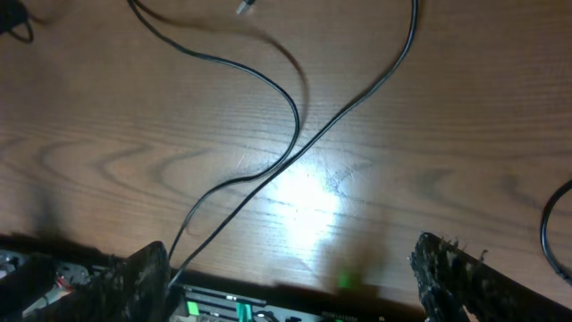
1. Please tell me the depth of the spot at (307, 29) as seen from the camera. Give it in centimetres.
approximately 28.1 centimetres
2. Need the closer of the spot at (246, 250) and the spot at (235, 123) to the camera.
the spot at (235, 123)
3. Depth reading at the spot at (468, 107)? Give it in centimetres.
approximately 26.9 centimetres
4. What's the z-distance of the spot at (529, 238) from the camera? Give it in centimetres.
approximately 29.7 centimetres
